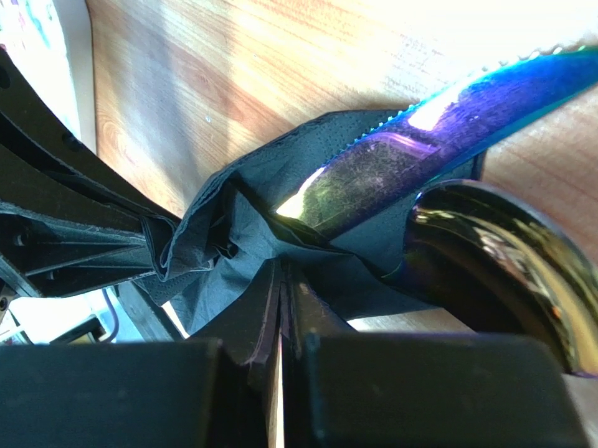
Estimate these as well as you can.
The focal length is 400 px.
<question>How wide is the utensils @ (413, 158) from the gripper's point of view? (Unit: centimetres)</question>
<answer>1.4 cm</answer>
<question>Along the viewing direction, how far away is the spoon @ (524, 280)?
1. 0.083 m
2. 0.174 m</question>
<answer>1. 0.083 m</answer>
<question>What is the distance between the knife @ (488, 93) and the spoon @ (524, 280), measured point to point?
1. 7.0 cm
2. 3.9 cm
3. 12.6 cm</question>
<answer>2. 3.9 cm</answer>
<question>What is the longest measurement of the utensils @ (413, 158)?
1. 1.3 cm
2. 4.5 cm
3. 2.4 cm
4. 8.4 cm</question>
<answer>4. 8.4 cm</answer>
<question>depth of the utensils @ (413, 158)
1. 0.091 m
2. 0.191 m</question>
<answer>1. 0.091 m</answer>
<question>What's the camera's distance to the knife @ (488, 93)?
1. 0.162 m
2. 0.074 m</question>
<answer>2. 0.074 m</answer>
